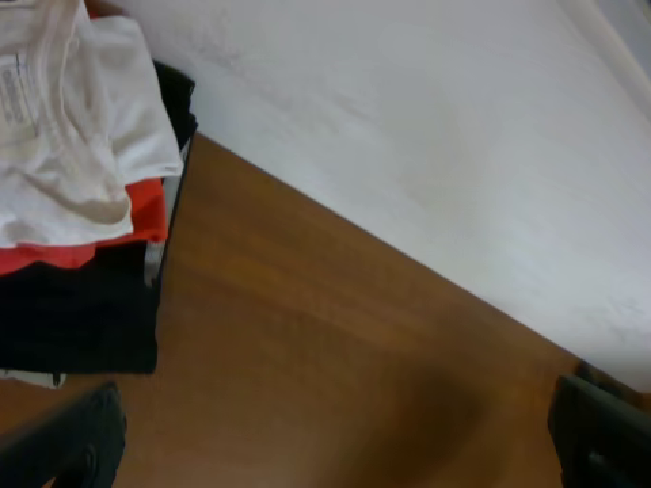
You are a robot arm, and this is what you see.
how far is the white cloth located at (38, 129) off the gripper line vertically in the hand cam
up by 0.014 m
Q: lateral offset of the white cloth located at (38, 129) from the end effector's fingertips.
left by 0.201 m
Compute the distance along the gripper's forward axis from the finger tips to the white cloth located at (38, 129).
approximately 0.223 m
